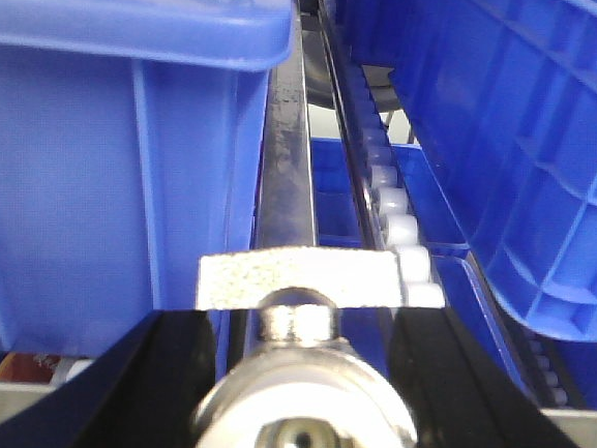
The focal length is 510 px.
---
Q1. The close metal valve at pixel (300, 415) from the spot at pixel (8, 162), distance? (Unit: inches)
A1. 6 inches

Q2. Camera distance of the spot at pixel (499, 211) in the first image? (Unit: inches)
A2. 12 inches

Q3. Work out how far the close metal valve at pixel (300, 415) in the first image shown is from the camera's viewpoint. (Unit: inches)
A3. 3 inches

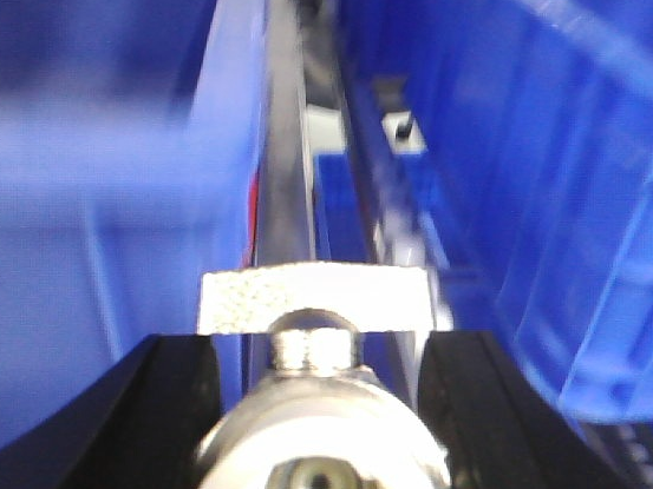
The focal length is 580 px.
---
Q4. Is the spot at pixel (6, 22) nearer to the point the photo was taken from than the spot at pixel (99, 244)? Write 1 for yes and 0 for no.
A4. 0

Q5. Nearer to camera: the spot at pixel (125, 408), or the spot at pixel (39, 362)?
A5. the spot at pixel (125, 408)

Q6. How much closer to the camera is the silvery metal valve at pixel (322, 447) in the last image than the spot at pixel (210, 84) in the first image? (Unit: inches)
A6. 3 inches

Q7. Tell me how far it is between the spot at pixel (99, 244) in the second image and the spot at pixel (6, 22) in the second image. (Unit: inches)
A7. 18 inches

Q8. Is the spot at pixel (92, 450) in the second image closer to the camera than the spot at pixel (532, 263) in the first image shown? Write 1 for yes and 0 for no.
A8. 1

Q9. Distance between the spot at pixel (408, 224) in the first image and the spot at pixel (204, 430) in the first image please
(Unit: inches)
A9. 12 inches

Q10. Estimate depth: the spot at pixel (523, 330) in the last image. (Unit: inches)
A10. 12 inches

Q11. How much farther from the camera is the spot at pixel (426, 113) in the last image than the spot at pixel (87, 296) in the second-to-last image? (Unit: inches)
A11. 9 inches

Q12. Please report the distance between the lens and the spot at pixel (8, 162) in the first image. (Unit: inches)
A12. 7 inches

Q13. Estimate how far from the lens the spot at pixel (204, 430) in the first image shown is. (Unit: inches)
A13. 3 inches

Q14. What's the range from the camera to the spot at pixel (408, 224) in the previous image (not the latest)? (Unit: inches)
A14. 14 inches

